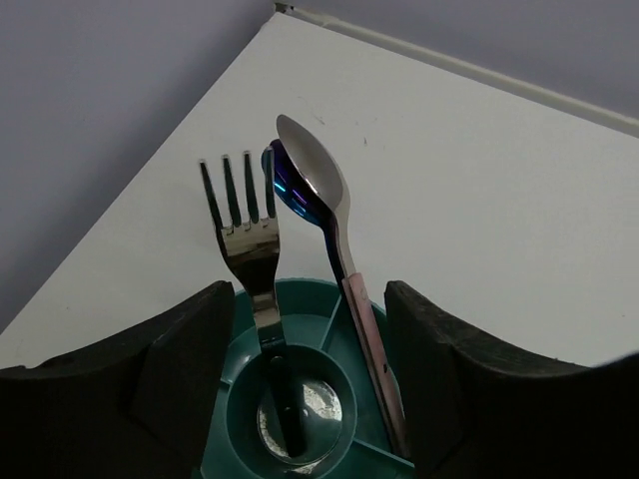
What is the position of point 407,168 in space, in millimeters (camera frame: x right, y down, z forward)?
(83, -75, 380)

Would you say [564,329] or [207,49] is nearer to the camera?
[564,329]

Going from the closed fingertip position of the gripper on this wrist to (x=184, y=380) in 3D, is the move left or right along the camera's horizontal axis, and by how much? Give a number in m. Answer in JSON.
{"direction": "left", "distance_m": 0.030}

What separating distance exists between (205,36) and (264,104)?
10.7cm

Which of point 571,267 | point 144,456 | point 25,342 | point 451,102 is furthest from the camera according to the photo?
point 451,102

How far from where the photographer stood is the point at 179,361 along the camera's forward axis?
3.83 inches

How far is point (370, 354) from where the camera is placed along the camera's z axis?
0.216 m

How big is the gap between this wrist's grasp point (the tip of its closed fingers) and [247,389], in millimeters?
74

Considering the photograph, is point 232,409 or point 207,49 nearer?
point 232,409

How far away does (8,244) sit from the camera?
323 millimetres

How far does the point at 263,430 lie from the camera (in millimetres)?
196

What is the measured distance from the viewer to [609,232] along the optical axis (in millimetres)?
350

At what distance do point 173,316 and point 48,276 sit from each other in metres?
0.335

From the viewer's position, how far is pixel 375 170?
37.9 centimetres

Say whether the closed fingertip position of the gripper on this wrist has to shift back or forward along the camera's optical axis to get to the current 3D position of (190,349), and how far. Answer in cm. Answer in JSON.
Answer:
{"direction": "back", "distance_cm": 4.5}

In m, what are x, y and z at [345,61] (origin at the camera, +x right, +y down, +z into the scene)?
(0.027, -0.211, 0.447)

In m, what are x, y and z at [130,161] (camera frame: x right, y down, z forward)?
(-0.197, -0.086, 0.398)

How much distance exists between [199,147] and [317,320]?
0.813ft

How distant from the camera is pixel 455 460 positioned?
7.6cm

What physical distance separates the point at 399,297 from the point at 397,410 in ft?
0.387

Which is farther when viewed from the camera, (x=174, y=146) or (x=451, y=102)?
(x=451, y=102)

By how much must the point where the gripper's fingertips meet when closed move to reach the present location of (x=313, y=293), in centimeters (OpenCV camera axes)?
(0.0, 1.2, 7.9)

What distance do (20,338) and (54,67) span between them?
0.704ft

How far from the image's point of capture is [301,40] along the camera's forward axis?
46.3 cm

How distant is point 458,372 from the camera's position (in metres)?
0.071

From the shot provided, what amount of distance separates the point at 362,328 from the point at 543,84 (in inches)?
15.59

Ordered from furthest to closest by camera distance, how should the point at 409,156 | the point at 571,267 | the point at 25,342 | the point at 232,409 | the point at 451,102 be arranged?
the point at 451,102, the point at 409,156, the point at 571,267, the point at 25,342, the point at 232,409
